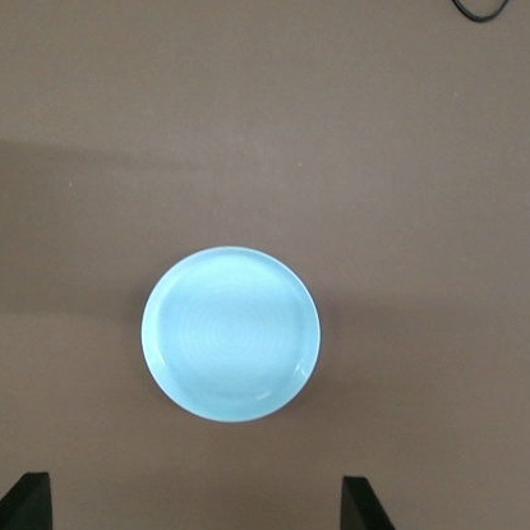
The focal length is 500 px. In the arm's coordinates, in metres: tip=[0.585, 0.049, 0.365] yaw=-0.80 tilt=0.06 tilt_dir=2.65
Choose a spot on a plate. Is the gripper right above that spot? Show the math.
Plate: at (229, 328)
Spot straight below the gripper: (240, 318)
Gap right in the image ≈ -0.013 m
Gap up in the image ≈ -0.011 m
Image right, in the arm's axes = (cos(yaw), sin(yaw)) = (cos(-0.80), sin(-0.80)) = (0.697, -0.717)
Image up, in the arm's axes = (-sin(yaw), cos(yaw)) = (0.717, 0.697)
Move = gap right × image right + gap up × image up = -0.013 × (0.697, -0.717) + (-0.011) × (0.717, 0.697) = (-0.017, 0.002) m
Target = tip + move = (0.585, 0.049) + (-0.017, 0.002) = (0.568, 0.051) m
Length of the move = √((-0.017)² + 0.002²) = 0.017 m
Lined up (within 0.02 m)? 0.017 < 0.02, so yes
